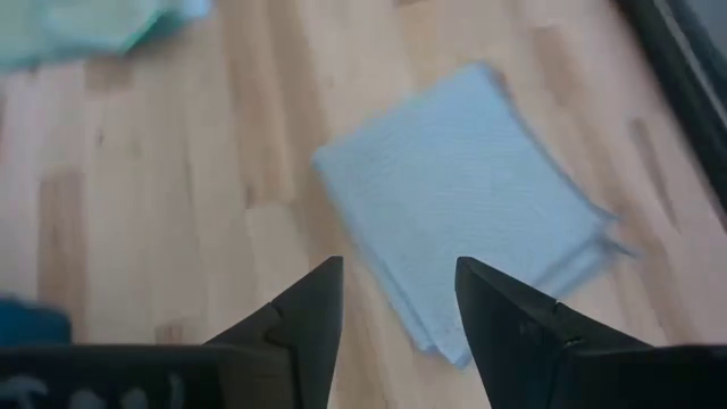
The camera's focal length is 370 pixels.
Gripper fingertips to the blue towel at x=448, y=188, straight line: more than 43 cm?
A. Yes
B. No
B.
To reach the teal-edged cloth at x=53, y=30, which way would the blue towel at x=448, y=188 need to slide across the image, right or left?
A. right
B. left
B.
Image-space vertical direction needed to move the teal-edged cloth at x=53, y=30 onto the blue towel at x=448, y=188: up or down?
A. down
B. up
A.
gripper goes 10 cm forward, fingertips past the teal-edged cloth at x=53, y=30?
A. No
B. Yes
A.
